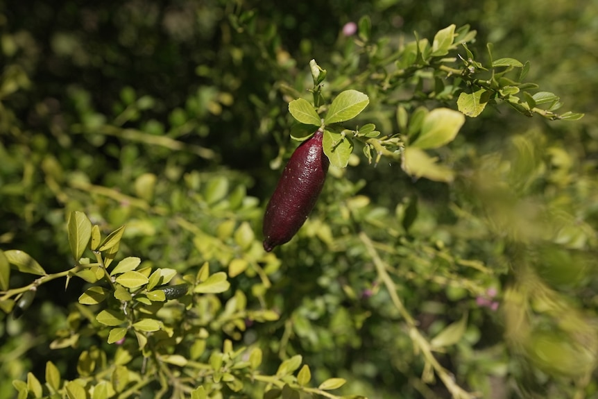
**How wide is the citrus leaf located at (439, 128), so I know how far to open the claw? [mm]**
21 mm or so.

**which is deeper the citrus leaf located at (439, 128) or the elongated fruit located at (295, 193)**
That would be the citrus leaf.

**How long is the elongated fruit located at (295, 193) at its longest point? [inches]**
2.5 in end to end.

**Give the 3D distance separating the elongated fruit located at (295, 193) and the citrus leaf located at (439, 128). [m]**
Roughly 0.115 m.

